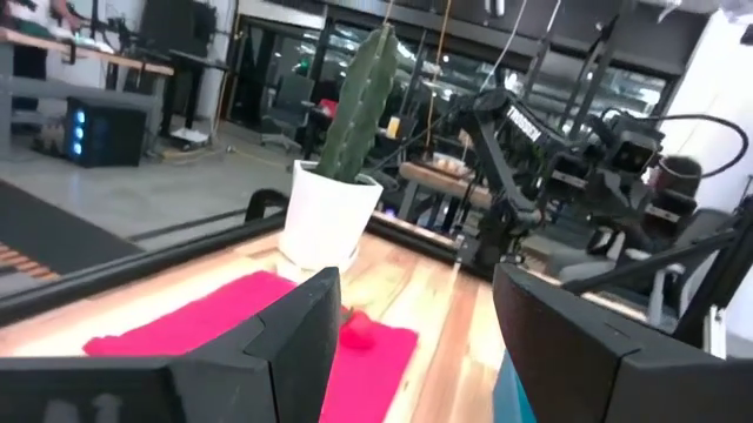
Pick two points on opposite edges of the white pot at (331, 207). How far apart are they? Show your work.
Physical size ≈ 11.8 cm
Edges: (287, 209), (364, 229)
Apparent size = sqrt((364 - 287)^2 + (229 - 209)^2) = 80 px
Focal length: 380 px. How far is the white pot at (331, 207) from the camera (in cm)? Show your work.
Distance from the camera = focal length * physical size / apparent size = 380 * 11.8 / 80 = 56.0 cm
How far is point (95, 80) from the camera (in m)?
3.007
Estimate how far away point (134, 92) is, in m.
3.221
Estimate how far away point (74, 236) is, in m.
1.907
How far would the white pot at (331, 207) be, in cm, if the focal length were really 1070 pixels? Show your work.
Distance from the camera = focal length * physical size / apparent size = 1070 * 11.8 / 80 = 157.8 cm
